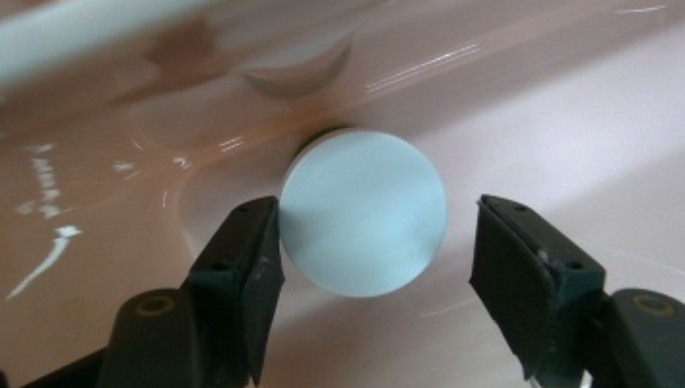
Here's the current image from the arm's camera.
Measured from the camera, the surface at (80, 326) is fifteen centimetres away.
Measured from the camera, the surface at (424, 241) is nine centimetres away.
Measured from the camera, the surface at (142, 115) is fourteen centimetres away.
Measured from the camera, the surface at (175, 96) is fourteen centimetres away.
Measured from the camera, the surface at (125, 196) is fourteen centimetres away.
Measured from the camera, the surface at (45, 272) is fifteen centimetres away.
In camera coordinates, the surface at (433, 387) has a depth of seventeen centimetres.
